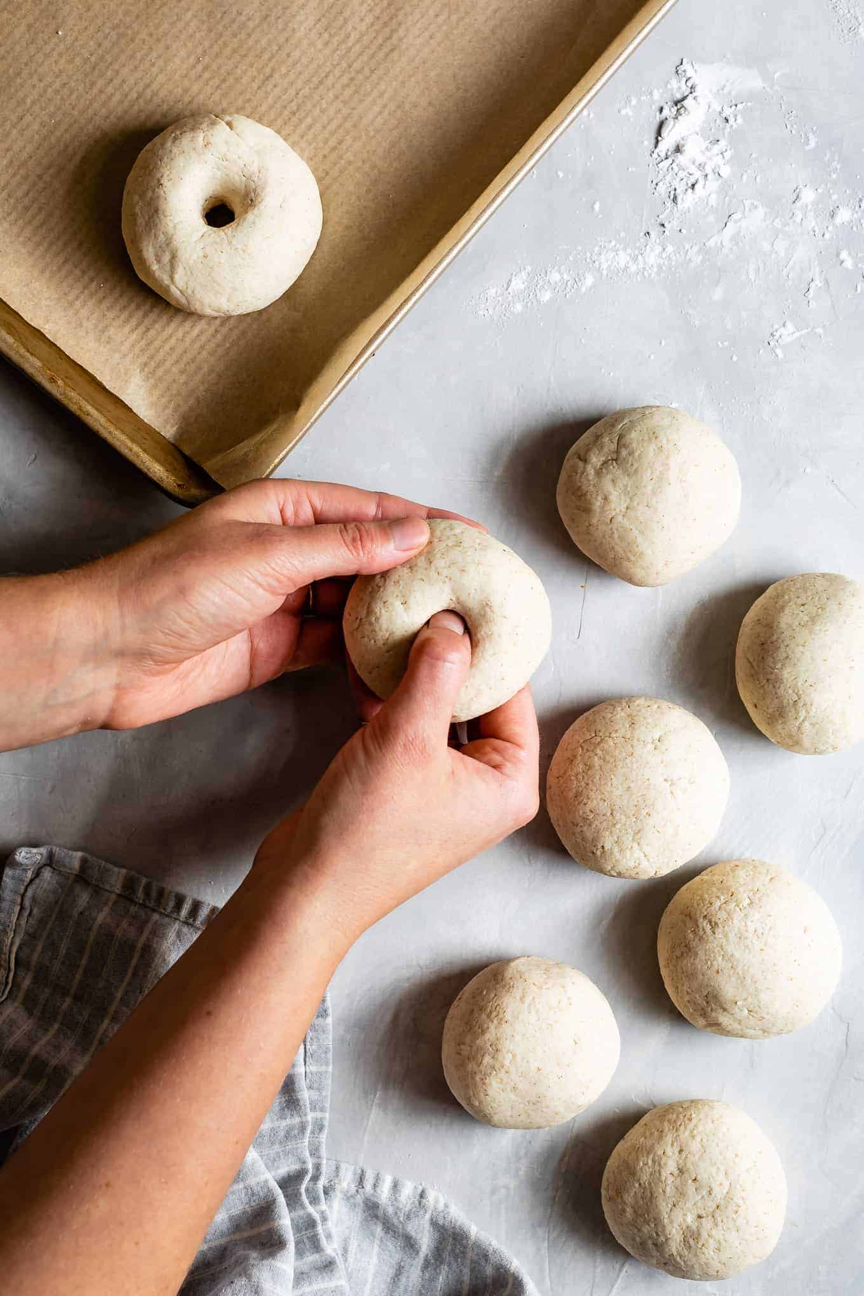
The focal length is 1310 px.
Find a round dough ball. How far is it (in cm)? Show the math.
Position in the image: (462, 591)
Edges: (346, 614), (551, 614)
Size in the image = 551 − 346 = 205 px
True size ≈ 8.8 cm
Depth = focal length × true size ÷ size in the image = 1310 × 8.8 ÷ 205 = 56.2 cm
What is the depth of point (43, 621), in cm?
56.5
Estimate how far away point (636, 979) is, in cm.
66.4
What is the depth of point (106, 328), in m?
0.645
